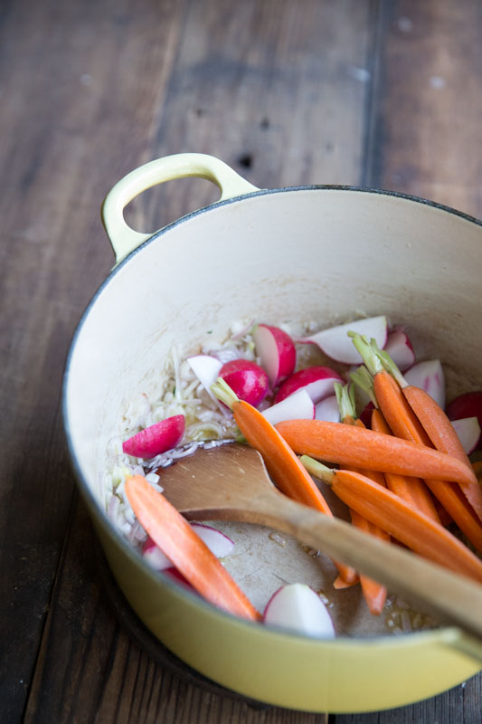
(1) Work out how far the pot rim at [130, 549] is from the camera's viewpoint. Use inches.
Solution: 17.1 in
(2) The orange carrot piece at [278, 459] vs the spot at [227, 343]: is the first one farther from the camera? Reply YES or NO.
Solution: NO
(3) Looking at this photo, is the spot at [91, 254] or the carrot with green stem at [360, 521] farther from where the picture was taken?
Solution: the spot at [91, 254]
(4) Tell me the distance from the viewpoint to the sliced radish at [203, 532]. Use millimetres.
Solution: 550 mm
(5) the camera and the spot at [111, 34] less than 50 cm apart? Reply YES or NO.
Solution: NO
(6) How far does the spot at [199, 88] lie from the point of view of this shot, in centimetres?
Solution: 80.1 cm
